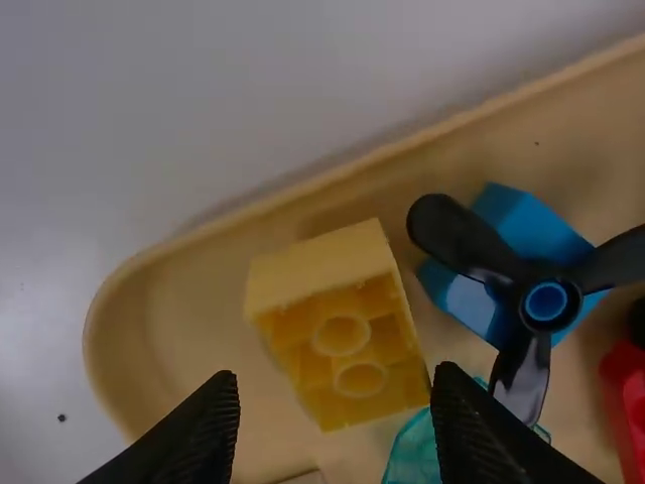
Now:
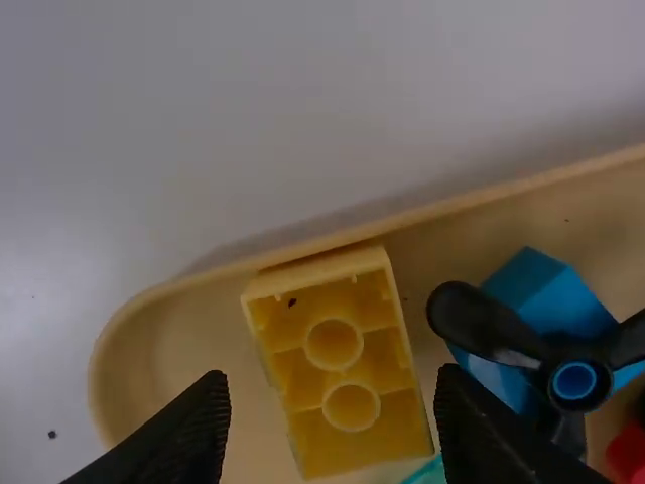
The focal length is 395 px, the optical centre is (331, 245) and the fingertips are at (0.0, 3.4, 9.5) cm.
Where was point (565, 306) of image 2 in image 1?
[544, 235]
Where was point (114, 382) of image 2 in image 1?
[111, 355]
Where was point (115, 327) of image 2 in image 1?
[105, 297]
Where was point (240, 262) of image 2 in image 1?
[227, 216]
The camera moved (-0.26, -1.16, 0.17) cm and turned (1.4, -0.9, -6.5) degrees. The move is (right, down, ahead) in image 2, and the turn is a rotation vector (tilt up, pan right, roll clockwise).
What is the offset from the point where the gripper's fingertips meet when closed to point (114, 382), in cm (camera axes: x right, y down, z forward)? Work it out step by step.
Match in image 1: (111, 355)
Lens distortion: small
Corrected for the turn = (111, 355) rotated by (-1.4, 0.9, 6.5) degrees = (106, 339)
Disparity in y = 339 - 382 = -43 px
Pixels from centre = 339 - 245 = 94 px
Depth = (focal length * move down - pixels from centre * move ahead) / disparity = (395 * (-1.16) - 94 * 0.17) / (-43) = (-458.2 - 15.98) / (-43) = -474.18 / (-43) = 11.0 cm
Right of the camera = (x - centre x) * depth / focal length = (114 - 331) * 11.0 / 395 = -6.0 cm
Down from the camera = (y - centre y) * depth / focal length = (382 - 245) * 11.0 / 395 = 3.8 cm
From the fingertips = (right, down, depth) - fingertips = (-6.0, 3.8, 11.0) - (0.0, 3.4, 9.5) = (-6.0, 0.4, 1.5) cm
Between the fingers? no
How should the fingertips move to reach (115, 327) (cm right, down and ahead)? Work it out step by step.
Match in image 1: (105, 297)
Lens distortion: small
Corrected for the turn = (105, 297) rotated by (-1.4, 0.9, 6.5) degrees = (108, 281)
Disparity in y = 281 - 327 = -46 px
Pixels from centre = 281 - 245 = 36 px
Depth = (focal length * move down - pixels from centre * move ahead) / disparity = (395 * (-1.16) - 36 * 0.17) / (-46) = (-458.2 - 6.12) / (-46) = -464.32 / (-46) = 10.1 cm
Right of the camera = (x - centre x) * depth / focal length = (115 - 331) * 10.1 / 395 = -5.5 cm
Down from the camera = (y - centre y) * depth / focal length = (327 - 245) * 10.1 / 395 = 2.1 cm
From the fingertips = (right, down, depth) - fingertips = (-5.5, 2.1, 10.1) - (0.0, 3.4, 9.5) = (-5.5, -1.3, 0.6) cm
Between the fingers? no
